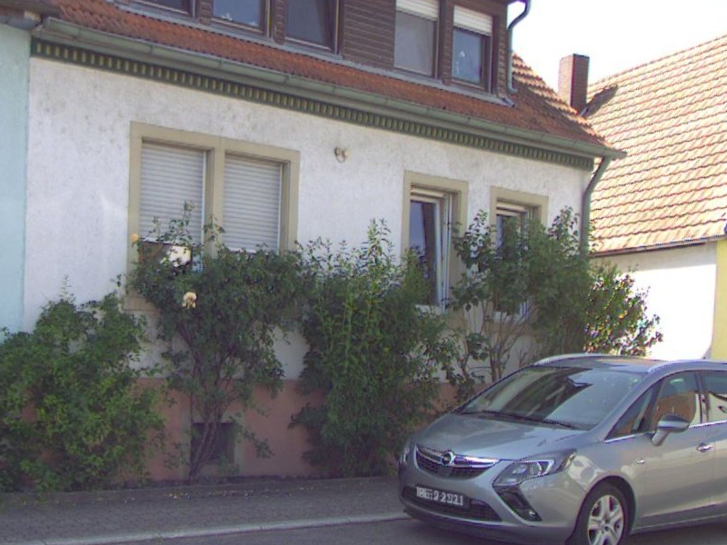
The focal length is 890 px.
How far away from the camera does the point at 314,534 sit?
751 centimetres

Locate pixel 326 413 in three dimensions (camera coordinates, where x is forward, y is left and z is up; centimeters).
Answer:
(1004, 41, -151)

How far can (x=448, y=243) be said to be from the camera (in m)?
12.7

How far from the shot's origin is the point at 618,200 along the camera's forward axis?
63.4 feet

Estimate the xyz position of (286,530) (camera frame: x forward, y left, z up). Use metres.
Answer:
(7.48, 0.64, -2.10)

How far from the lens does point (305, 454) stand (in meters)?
10.9

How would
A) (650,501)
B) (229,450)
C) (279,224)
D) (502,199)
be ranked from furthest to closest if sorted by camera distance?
(502,199), (279,224), (229,450), (650,501)

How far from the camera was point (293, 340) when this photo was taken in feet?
36.0

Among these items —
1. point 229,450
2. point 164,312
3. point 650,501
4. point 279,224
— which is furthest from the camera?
point 279,224

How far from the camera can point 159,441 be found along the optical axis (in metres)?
9.52

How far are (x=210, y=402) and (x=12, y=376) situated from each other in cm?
231

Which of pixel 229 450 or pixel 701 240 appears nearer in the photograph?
pixel 229 450

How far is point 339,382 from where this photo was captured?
10351 mm

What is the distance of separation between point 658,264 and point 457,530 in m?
11.0

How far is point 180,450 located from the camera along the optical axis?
9832 millimetres

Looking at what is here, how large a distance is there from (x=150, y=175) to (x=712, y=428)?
20.1 feet

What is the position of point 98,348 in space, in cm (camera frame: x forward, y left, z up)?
(859, 262, -70)

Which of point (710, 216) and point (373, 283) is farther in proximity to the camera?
point (710, 216)

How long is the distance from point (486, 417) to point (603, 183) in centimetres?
1320

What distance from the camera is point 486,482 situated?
7329 millimetres

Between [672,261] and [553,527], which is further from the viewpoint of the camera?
[672,261]

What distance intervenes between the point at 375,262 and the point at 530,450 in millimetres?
3935

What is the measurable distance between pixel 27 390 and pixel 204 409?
2178mm
